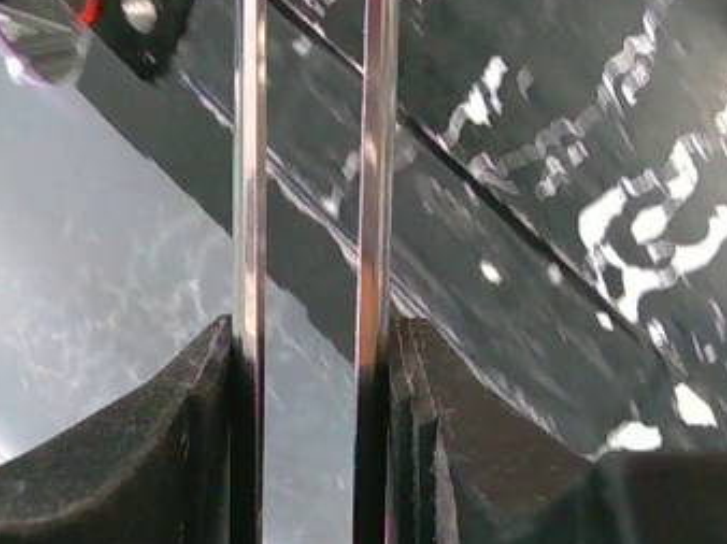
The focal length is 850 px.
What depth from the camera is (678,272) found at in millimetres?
306

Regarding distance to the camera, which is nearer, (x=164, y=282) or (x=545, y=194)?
(x=545, y=194)

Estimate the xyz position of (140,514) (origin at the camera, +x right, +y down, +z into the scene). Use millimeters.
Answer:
(-18, 20, 69)

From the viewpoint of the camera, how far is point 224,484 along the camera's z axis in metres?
0.110

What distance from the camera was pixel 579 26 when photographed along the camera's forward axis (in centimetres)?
29.4

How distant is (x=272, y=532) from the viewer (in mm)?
511

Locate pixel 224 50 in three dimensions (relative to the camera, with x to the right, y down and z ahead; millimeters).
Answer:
(-66, -105, 397)

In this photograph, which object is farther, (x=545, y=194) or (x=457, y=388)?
(x=545, y=194)

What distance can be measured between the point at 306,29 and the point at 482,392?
0.944 feet

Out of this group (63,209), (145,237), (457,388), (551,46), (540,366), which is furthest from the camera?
(63,209)

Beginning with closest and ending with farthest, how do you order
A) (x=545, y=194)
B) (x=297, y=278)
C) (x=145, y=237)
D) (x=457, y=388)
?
(x=457, y=388)
(x=545, y=194)
(x=297, y=278)
(x=145, y=237)

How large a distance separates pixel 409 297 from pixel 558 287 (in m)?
0.073

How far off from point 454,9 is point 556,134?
6.1cm

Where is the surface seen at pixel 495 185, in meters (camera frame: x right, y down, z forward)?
(0.053, -0.034, 0.336)

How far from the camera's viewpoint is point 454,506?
6.5 cm

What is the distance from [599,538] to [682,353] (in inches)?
11.81

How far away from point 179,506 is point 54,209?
483 mm

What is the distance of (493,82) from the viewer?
0.321 meters

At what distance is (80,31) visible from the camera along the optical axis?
0.450m

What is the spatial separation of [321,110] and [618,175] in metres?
0.137

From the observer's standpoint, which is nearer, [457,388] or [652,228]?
[457,388]

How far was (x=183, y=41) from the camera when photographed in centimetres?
40.9

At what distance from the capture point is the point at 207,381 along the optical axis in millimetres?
109
